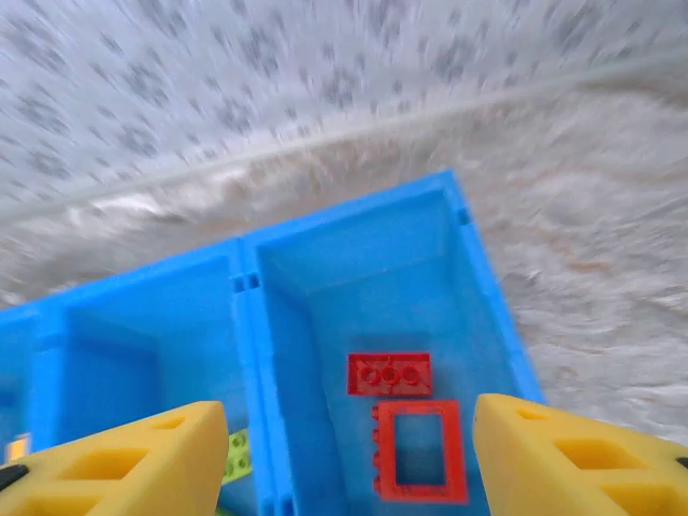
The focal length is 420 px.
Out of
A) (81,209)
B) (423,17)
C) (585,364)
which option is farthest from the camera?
(81,209)

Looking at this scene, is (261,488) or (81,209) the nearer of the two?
(261,488)

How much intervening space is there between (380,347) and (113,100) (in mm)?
346

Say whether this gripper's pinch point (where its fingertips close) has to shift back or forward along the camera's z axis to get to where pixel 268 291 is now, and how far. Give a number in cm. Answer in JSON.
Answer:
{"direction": "forward", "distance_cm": 18.6}

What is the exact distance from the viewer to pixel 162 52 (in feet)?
1.195

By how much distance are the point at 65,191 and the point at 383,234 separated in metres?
0.430

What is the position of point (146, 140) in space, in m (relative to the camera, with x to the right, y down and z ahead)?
(-0.219, -0.131, 0.460)

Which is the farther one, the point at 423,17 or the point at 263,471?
the point at 423,17

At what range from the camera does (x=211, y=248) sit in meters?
0.291

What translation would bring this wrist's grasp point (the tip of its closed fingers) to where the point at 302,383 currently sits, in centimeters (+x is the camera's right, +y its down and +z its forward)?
(-3.1, 5.2, 20.1)

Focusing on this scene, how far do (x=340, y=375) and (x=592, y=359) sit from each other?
0.197 meters

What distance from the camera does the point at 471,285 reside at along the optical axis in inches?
10.96

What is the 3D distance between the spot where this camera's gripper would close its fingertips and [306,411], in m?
0.204

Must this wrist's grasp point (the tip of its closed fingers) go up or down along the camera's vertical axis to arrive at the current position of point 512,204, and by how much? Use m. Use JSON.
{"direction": "up", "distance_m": 0.084}

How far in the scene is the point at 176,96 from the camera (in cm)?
40.9

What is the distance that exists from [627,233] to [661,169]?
0.071 metres

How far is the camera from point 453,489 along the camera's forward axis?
10.80 inches

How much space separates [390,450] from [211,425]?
0.239m

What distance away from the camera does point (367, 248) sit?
0.329 metres

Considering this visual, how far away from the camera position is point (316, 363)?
13.50 inches

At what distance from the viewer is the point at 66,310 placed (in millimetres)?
301

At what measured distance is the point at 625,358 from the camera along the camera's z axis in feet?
1.028

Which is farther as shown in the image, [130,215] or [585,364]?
[130,215]

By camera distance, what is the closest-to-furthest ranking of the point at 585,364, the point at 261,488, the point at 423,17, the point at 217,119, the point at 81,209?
1. the point at 261,488
2. the point at 585,364
3. the point at 423,17
4. the point at 217,119
5. the point at 81,209

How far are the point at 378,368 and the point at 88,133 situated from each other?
0.386m

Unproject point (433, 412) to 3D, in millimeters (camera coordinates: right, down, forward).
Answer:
(62, 108, 294)

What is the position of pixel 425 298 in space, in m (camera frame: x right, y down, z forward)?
(0.068, 0.034, 0.359)
